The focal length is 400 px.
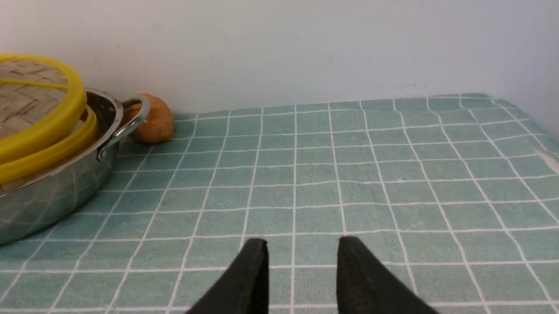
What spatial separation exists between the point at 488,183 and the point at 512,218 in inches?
2.19

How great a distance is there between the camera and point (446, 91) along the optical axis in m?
0.579

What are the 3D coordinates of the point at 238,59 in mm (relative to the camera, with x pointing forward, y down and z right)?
(555, -146, -69)

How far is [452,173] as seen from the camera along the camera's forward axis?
1.407 feet

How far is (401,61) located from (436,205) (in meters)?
0.249

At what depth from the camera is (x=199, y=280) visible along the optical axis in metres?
0.329

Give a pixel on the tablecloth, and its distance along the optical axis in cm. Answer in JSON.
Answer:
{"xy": [393, 174], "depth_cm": 43.7}

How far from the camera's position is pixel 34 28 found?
53.7cm

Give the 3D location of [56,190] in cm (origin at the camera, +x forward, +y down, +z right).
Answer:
(37.1, 2.5, -21.5)

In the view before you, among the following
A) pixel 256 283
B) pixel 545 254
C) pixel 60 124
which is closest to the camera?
pixel 256 283

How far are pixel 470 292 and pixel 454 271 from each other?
0.023 metres

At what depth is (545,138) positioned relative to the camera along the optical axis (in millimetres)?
476

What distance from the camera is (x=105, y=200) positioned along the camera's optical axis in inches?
17.10

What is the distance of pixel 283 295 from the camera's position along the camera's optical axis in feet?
1.011

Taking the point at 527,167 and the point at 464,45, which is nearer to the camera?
the point at 527,167

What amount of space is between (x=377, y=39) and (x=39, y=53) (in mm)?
471

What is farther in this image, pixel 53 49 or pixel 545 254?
pixel 53 49

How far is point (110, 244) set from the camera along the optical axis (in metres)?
0.374

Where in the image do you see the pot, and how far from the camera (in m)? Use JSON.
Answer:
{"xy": [52, 191], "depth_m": 0.366}
